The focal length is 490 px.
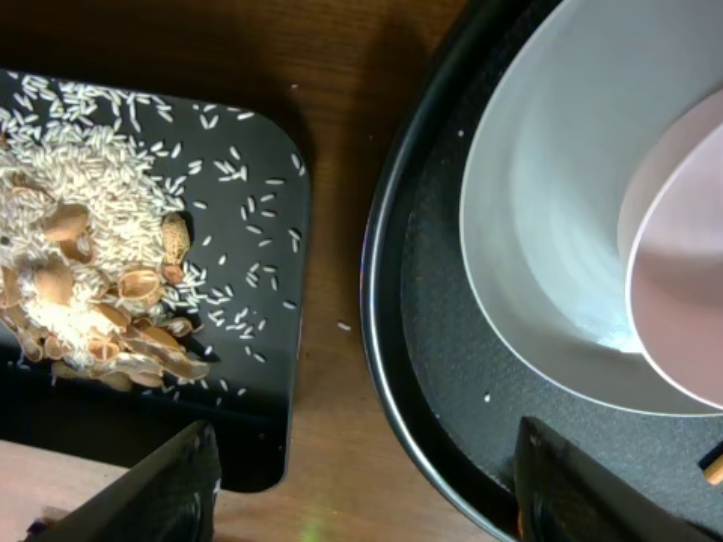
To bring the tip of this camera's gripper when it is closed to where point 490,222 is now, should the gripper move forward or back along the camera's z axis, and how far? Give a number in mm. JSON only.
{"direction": "forward", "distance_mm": 95}

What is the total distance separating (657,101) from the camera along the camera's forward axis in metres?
0.173

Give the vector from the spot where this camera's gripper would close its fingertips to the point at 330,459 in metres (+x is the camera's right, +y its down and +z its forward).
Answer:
(-0.019, 0.076, 0.189)

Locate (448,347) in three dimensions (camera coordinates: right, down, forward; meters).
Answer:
(0.042, 0.036, 0.234)

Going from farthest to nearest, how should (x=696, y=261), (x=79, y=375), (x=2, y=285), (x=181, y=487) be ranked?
(x=79, y=375), (x=2, y=285), (x=696, y=261), (x=181, y=487)

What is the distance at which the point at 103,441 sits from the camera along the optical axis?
0.844ft

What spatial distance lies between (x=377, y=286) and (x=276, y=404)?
106 millimetres

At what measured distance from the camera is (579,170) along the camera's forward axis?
188 millimetres

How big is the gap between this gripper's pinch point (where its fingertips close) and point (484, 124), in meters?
0.119

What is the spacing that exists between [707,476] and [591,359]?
0.311 feet

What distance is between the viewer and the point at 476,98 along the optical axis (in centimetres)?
18.1

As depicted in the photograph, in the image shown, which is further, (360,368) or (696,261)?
(360,368)

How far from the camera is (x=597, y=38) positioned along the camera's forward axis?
0.546ft

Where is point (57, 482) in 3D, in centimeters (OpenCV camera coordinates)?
(-20.8, 14.5, 33.6)

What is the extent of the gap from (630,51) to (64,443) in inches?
12.20

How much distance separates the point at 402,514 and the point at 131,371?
0.588 ft

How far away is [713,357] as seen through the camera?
176 millimetres

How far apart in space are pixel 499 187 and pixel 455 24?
0.196ft

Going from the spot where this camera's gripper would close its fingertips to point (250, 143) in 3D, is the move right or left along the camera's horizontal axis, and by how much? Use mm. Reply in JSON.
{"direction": "left", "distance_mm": 47}

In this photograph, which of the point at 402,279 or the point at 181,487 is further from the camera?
the point at 402,279

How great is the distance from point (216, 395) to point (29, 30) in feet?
0.620

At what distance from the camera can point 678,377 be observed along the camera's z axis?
16.4 centimetres

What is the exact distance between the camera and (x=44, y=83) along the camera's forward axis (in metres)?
0.204

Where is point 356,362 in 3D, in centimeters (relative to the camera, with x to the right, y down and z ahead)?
(-0.3, 4.6, 24.9)

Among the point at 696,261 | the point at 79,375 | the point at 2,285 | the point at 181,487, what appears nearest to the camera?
the point at 181,487

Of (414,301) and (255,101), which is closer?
(255,101)

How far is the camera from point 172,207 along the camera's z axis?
0.724ft
